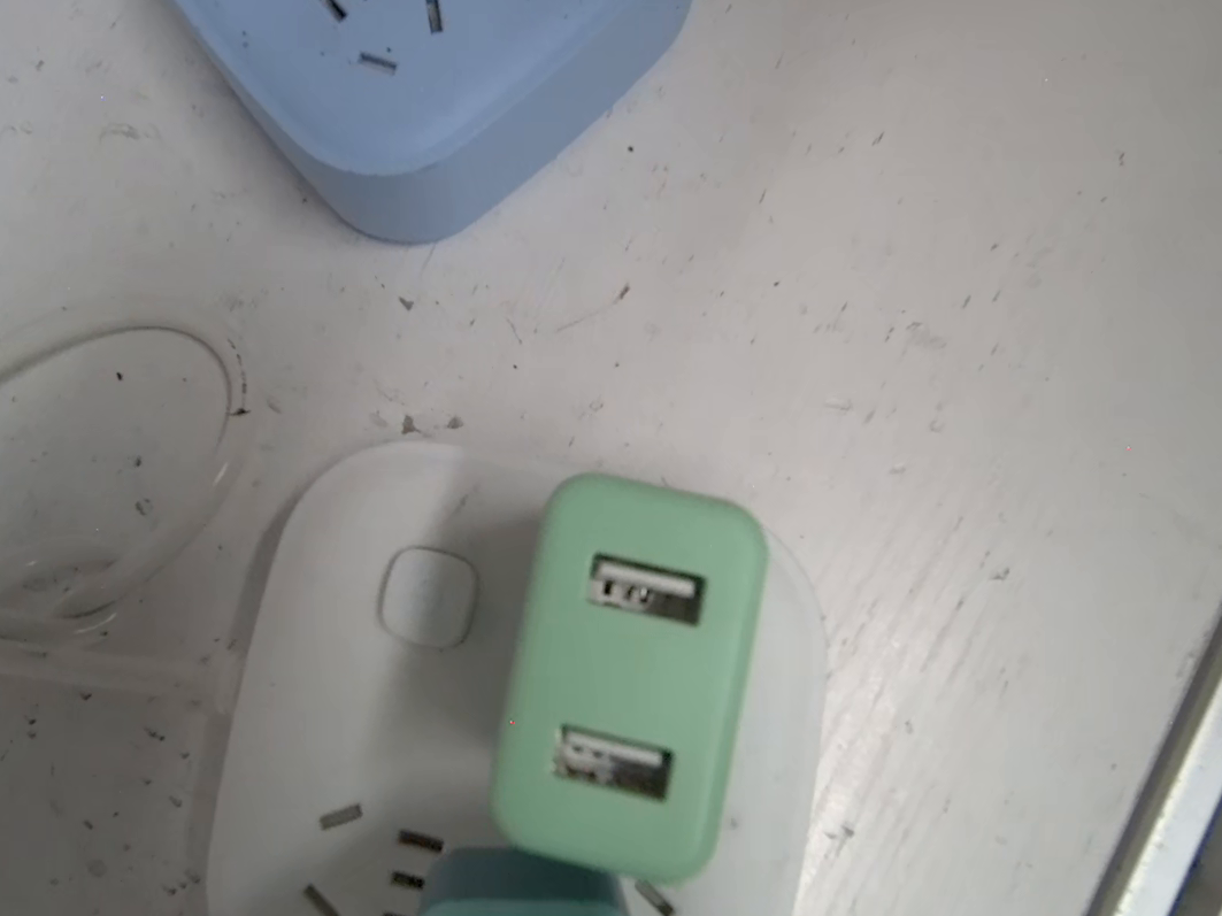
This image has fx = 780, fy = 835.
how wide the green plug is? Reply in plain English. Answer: Edge to edge, the green plug spans 1.0 inches.
